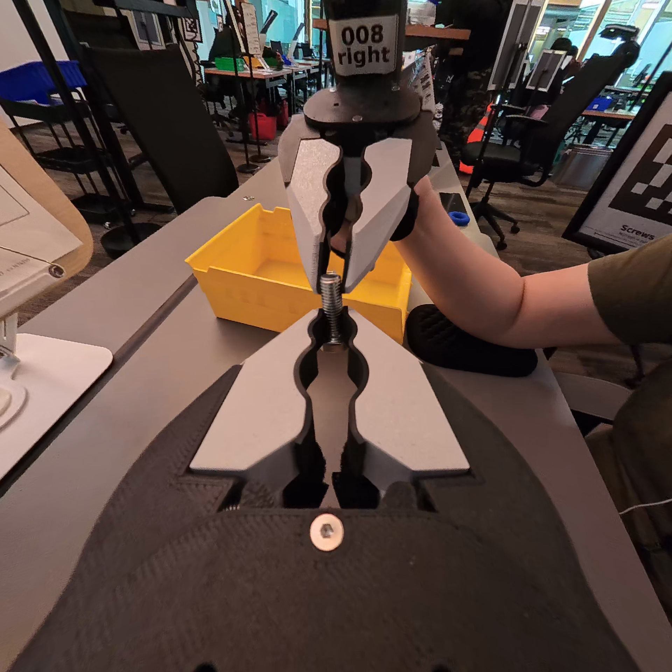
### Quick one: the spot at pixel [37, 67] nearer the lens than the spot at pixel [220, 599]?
Nope

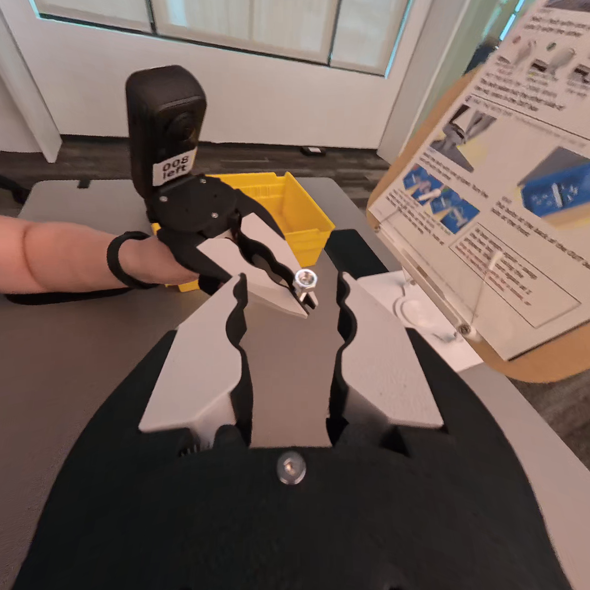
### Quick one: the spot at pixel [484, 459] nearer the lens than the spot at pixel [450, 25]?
Yep

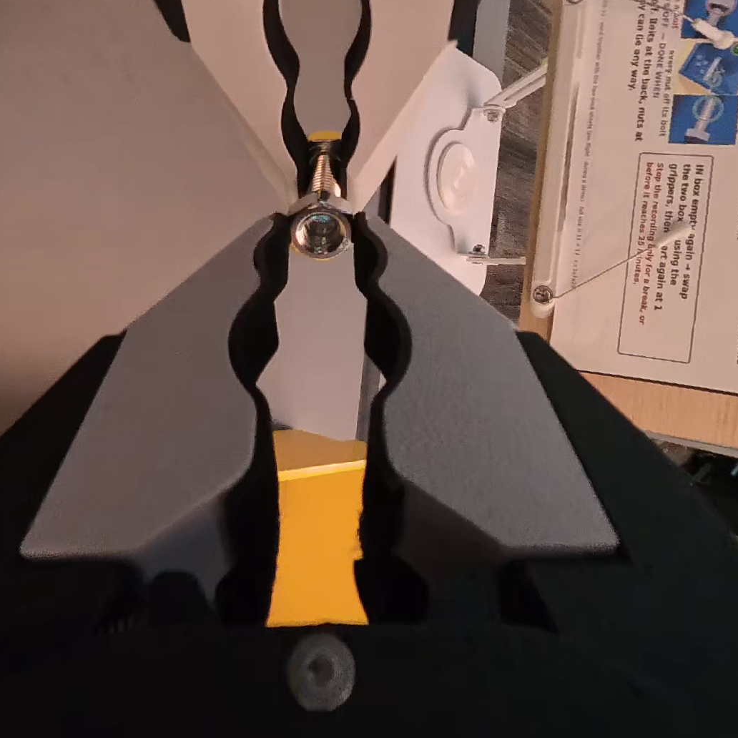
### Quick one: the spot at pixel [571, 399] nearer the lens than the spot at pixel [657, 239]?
Yep

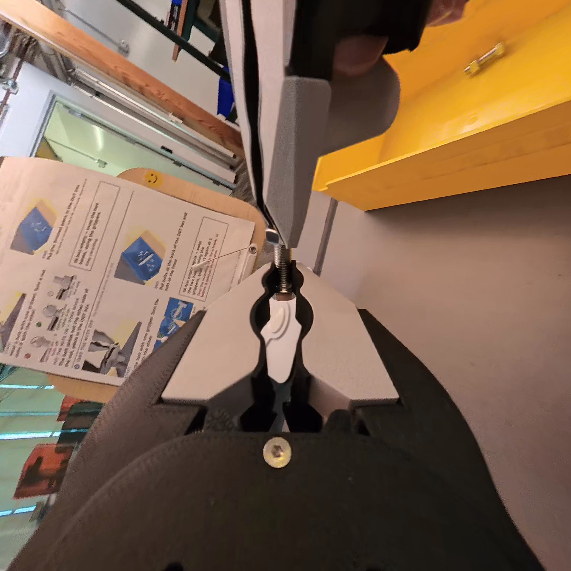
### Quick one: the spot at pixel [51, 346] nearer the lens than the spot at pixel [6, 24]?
Yep

